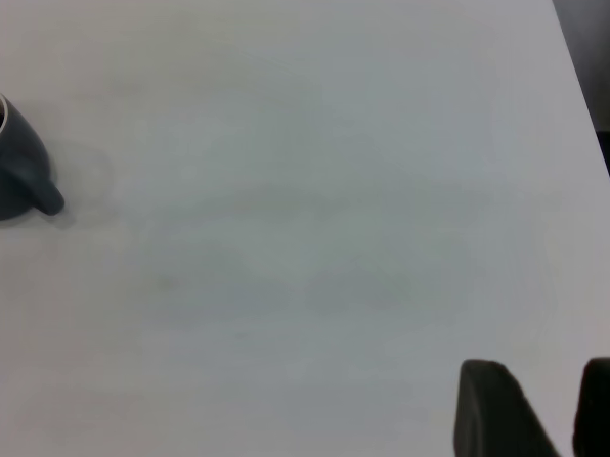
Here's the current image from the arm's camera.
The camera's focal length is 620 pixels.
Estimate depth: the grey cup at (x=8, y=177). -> ~49.8 cm.
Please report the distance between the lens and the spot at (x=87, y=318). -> ~50.6 cm.
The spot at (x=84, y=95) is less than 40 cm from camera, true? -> No.
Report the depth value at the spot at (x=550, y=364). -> ~50.9 cm.
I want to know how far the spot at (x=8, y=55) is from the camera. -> ~64.3 cm.
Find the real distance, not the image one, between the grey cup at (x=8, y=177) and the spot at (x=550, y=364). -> ~46.0 cm.
